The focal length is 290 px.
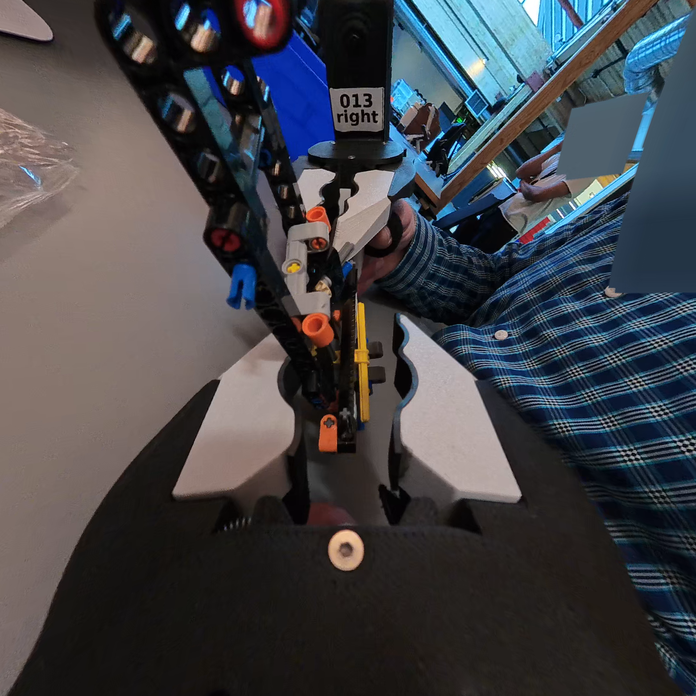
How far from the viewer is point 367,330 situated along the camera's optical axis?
0.307 metres

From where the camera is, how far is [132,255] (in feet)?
0.560

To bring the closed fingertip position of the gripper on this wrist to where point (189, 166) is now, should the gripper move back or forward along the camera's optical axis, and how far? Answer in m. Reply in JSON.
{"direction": "back", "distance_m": 0.095}

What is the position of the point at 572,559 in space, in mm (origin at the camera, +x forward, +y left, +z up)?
(52, -40, -37)

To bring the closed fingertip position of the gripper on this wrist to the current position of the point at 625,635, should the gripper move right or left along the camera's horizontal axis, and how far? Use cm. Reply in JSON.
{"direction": "right", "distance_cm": 4.1}

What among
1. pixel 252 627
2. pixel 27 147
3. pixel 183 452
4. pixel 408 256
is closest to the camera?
pixel 252 627

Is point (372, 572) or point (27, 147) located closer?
point (372, 572)

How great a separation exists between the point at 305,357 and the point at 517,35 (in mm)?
6969

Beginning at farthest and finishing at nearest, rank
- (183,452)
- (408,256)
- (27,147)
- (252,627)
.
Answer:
(408,256) → (27,147) → (183,452) → (252,627)

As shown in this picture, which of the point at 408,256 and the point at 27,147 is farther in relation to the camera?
the point at 408,256

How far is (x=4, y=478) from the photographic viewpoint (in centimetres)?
9.5

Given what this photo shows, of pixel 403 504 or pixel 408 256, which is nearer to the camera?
pixel 403 504

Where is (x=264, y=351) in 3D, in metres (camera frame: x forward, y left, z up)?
(0.106, 0.030, -0.001)

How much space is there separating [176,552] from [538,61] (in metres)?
6.922

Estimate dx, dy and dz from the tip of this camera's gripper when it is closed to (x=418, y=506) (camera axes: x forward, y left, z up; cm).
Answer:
(-9.3, -1.4, -4.7)

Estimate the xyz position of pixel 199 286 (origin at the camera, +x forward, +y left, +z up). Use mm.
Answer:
(191, 97, 40)

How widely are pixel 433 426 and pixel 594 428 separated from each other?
16.5 cm

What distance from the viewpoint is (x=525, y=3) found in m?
4.271

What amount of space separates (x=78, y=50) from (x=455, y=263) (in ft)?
1.304

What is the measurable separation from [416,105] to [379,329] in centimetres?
336.2

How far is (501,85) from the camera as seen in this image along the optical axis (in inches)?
190.28

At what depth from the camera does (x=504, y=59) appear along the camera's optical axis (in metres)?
4.682

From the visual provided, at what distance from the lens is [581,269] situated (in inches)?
9.74

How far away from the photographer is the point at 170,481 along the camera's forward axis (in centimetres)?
6.4

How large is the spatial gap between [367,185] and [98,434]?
0.623 ft

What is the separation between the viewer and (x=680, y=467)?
14.5 centimetres

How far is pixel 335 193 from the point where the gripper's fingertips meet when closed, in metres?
0.099
